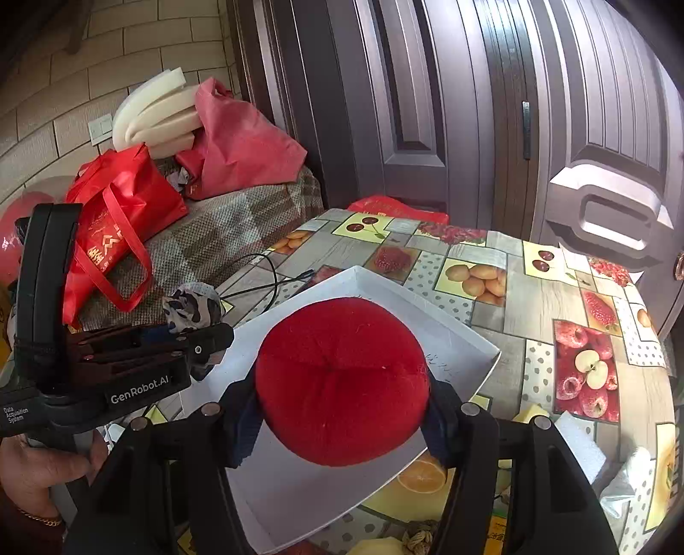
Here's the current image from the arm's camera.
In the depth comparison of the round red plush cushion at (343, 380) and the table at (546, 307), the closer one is the round red plush cushion.
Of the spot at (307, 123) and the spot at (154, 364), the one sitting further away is the spot at (307, 123).
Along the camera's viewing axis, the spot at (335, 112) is 28.7 in out.
